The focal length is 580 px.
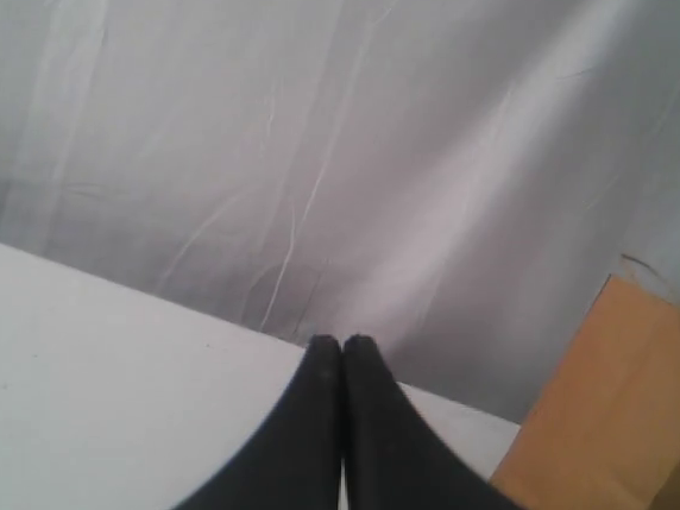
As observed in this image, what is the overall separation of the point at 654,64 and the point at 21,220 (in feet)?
2.897

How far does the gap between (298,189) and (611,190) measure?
445 mm

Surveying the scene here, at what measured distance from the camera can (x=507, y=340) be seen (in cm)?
89.5

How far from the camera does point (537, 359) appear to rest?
911 millimetres

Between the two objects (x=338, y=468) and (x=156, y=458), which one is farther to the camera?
(x=156, y=458)

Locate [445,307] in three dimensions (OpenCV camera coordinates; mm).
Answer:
(154, 76, 866)

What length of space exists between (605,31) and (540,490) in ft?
1.938

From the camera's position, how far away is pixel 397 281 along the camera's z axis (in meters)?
0.849

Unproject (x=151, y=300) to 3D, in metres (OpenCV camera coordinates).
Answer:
(-0.233, 0.055, 0.726)

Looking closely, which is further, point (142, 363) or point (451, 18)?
point (451, 18)

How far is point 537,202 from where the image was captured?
831 mm

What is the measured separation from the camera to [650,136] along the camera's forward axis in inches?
32.44

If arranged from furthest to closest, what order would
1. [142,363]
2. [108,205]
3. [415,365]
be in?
[415,365]
[108,205]
[142,363]

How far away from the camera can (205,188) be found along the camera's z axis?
0.805m

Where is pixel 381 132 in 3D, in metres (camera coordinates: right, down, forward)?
(0.056, -0.168, 0.796)

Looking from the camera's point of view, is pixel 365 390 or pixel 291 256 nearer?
pixel 365 390

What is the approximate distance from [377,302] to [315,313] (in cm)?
9.2

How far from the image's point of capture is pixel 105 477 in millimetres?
430

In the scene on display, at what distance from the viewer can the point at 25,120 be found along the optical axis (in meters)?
0.761

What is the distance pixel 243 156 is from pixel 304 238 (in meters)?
0.144

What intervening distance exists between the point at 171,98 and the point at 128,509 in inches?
20.76

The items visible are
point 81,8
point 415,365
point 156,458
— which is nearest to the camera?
point 156,458

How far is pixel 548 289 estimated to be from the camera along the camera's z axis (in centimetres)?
87.8
